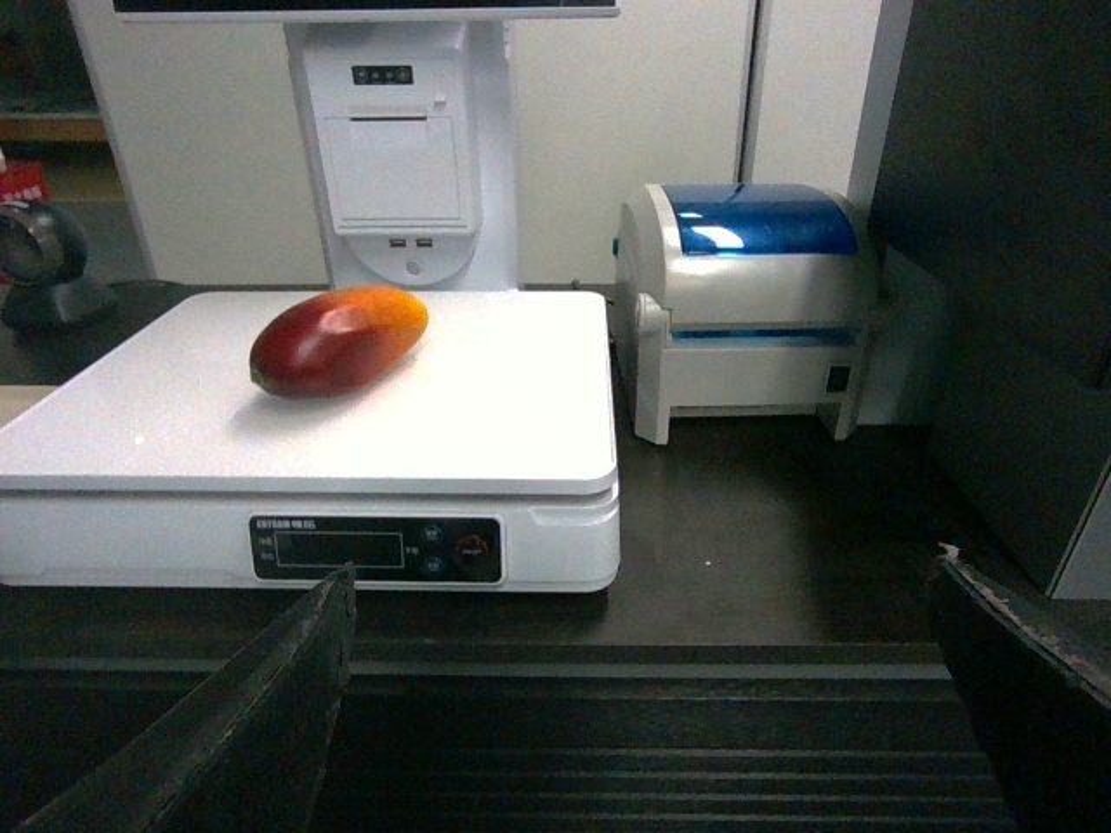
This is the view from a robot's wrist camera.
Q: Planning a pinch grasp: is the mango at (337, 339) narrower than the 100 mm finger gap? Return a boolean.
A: True
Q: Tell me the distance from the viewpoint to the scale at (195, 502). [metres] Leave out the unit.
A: 0.362
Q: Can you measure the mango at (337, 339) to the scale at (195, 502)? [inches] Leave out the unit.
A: 4.5
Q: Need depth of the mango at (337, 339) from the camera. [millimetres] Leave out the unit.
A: 396
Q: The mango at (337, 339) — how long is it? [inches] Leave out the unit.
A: 4.4
